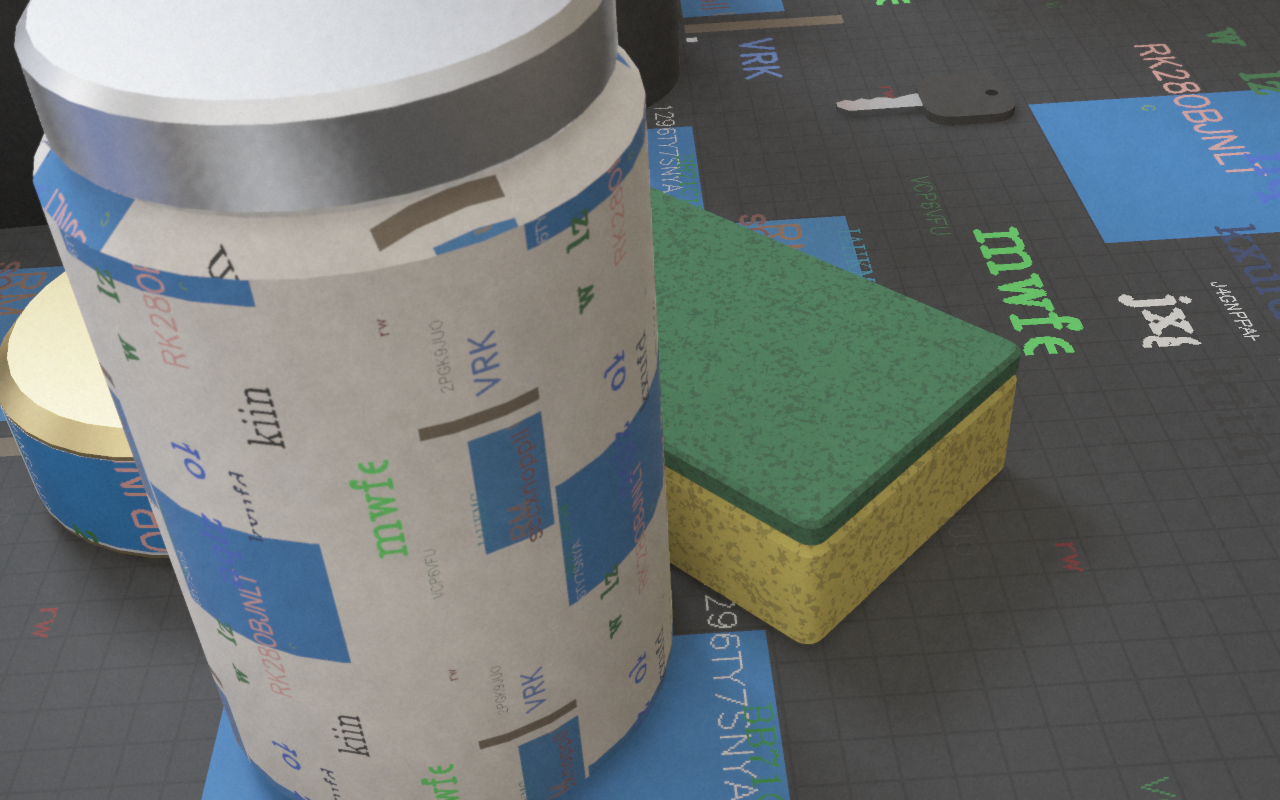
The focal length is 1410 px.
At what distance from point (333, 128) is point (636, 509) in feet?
0.275

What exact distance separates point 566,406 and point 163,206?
0.187 feet

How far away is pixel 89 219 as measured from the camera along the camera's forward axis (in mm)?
171

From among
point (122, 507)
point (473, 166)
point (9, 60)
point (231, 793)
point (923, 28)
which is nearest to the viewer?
point (473, 166)

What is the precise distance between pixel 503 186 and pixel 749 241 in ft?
0.494

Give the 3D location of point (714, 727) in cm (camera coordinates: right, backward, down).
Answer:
(1.3, -25.0, 5.8)

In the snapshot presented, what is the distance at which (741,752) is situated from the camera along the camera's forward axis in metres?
0.245

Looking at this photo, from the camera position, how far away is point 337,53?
0.162 m

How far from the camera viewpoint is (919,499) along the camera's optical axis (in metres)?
0.270

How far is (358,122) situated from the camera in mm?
155

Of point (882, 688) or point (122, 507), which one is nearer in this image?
point (882, 688)

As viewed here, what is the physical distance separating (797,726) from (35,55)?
0.532 ft

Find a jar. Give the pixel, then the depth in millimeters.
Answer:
[380,367], 171 millimeters

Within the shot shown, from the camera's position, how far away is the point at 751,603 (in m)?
0.266

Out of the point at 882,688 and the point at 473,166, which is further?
the point at 882,688

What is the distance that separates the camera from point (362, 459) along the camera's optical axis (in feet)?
0.588

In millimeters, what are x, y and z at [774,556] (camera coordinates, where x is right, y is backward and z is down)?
(24, -253, 28)

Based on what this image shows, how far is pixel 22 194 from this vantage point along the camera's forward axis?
39.2 cm
